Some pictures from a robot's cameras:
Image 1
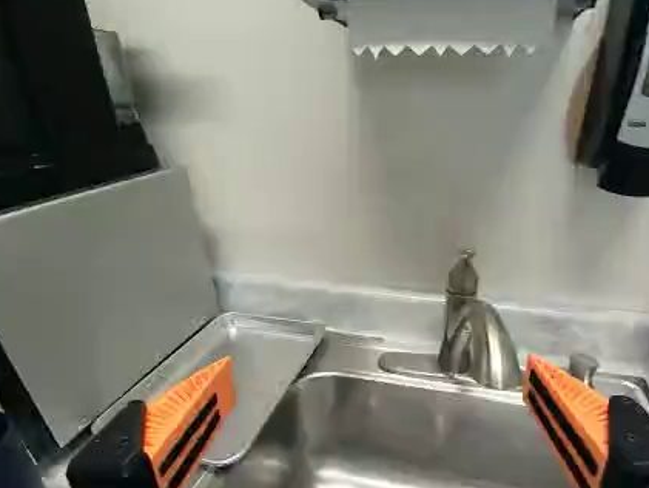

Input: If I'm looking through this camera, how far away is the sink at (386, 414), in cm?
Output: 57.4 cm
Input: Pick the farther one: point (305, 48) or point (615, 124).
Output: Point (305, 48)
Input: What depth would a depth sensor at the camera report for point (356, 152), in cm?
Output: 60.9 cm
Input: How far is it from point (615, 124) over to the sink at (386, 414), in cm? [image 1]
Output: 51.9 cm
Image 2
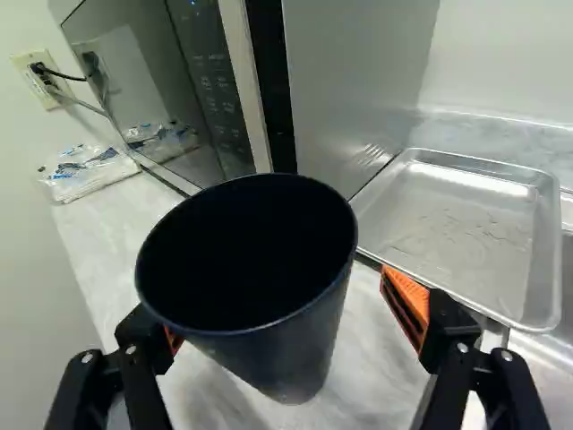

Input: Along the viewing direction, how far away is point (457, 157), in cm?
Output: 39.5 cm
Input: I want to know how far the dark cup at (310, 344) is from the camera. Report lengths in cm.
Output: 8.1 cm
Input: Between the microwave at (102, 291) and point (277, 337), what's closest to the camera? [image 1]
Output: The microwave at (102, 291)
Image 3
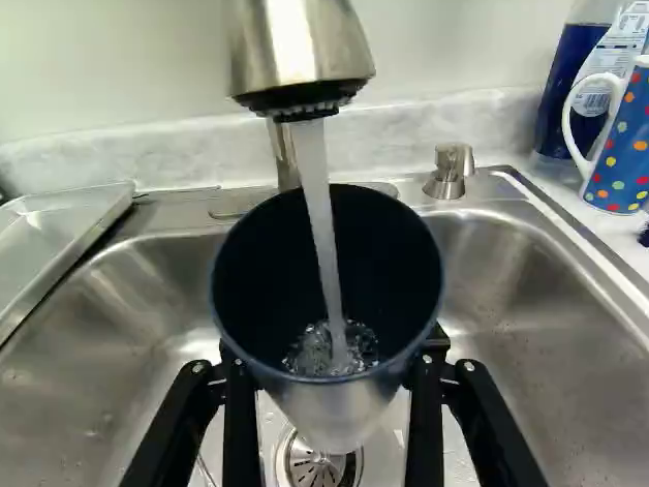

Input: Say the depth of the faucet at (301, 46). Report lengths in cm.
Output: 7.0 cm
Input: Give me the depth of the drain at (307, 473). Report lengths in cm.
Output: 28.3 cm
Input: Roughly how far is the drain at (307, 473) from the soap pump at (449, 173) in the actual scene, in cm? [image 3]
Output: 40.2 cm
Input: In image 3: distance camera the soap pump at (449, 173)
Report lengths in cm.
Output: 29.5 cm
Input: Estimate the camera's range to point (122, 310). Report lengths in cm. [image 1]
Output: 55.8 cm
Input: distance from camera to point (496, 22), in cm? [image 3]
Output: 29.2 cm
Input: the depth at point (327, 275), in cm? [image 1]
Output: 71.3 cm
